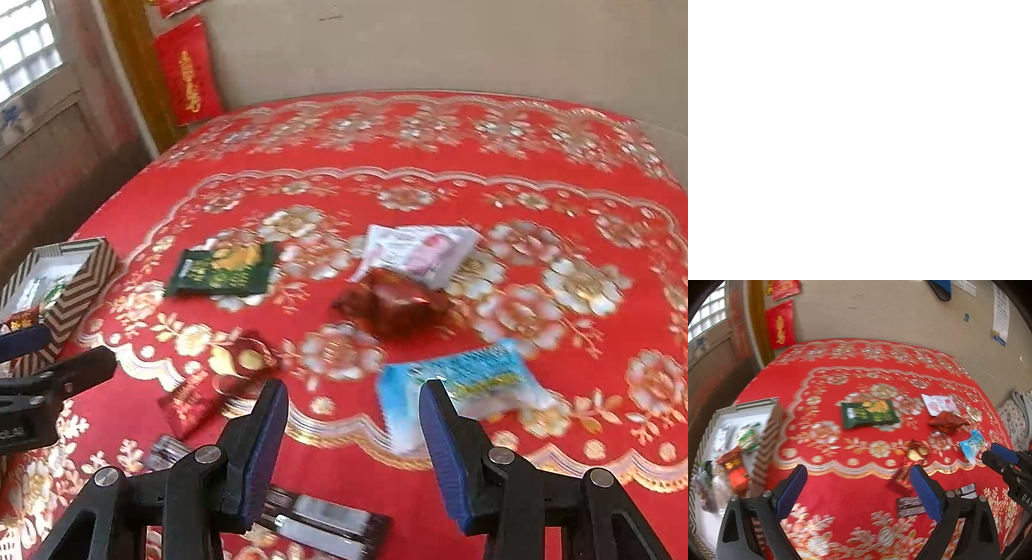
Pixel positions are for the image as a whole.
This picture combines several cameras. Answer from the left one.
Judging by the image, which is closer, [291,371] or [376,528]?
[376,528]

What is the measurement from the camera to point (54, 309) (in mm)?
253

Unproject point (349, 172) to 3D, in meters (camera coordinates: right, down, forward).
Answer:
(0.006, -0.113, 0.363)

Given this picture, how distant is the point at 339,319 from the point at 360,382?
49mm

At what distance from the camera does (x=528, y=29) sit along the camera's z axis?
40.5 cm

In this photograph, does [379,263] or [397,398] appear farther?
[379,263]

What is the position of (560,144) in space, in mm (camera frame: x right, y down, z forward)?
(262, -171, 349)

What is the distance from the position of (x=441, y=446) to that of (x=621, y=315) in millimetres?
185

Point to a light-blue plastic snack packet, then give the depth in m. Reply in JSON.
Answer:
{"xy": [463, 384], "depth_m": 0.152}

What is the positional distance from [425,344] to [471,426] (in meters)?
0.114

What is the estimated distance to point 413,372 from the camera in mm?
167

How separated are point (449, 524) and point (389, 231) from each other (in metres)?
0.197

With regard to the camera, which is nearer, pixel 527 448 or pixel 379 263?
pixel 527 448

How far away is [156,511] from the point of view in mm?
60

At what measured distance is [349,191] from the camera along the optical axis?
33.8cm

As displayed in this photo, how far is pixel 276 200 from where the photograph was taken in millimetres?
352

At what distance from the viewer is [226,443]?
81 mm

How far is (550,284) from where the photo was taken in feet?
0.694
